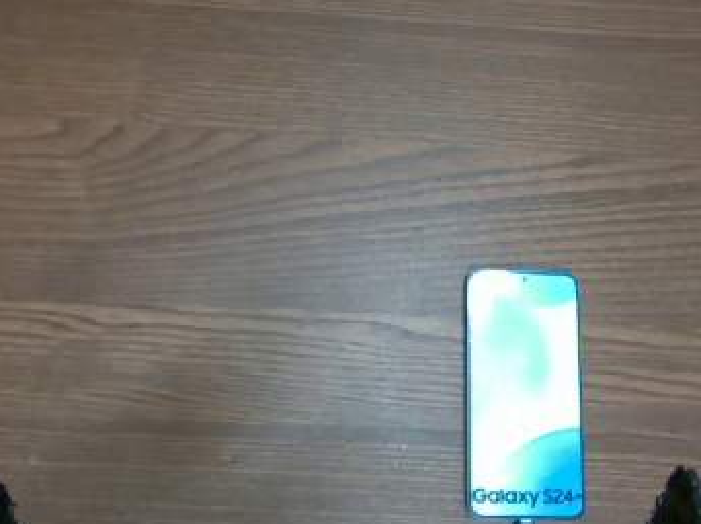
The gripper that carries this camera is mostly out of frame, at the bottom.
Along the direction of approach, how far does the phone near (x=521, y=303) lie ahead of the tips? roughly 0.320 m
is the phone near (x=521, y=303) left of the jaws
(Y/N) N
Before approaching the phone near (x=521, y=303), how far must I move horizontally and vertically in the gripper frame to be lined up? right: 0.117 m; down: 0.133 m
